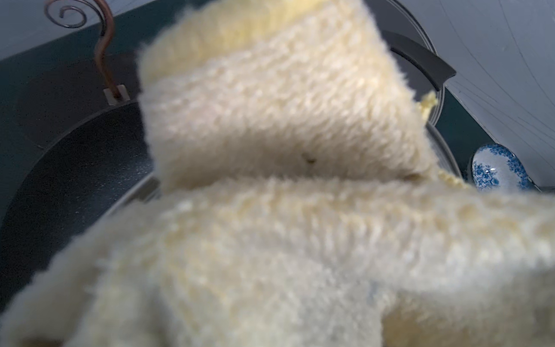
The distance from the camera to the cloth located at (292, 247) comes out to 5.1 cm.
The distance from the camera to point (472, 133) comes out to 51.0 cm.
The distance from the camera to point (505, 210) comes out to 4.4 cm.
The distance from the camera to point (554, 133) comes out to 46.4 cm.
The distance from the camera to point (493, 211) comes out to 4.4 cm.
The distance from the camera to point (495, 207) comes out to 4.5 cm.
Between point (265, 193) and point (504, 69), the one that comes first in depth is point (265, 193).
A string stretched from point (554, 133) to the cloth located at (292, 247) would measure 66.2 cm.
